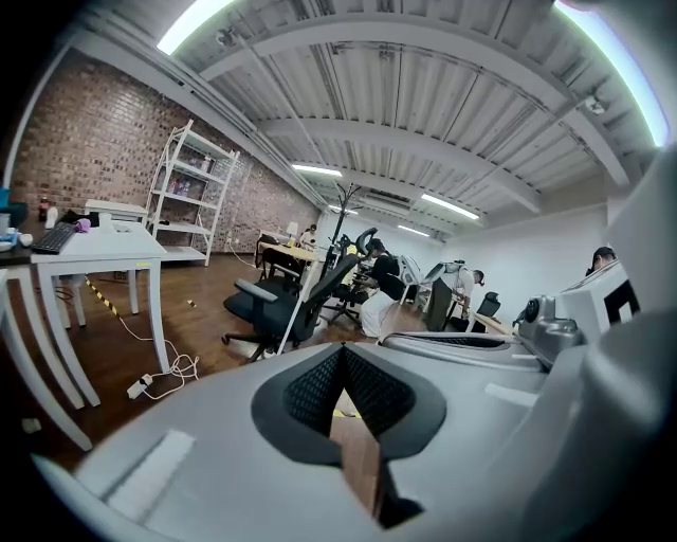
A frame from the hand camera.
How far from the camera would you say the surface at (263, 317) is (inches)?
35.0 in.
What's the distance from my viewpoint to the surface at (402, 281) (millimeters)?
1899 mm.
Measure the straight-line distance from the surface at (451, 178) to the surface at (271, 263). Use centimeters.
354.0 cm.
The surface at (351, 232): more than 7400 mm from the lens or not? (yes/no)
No.
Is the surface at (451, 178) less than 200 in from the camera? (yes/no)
Yes.
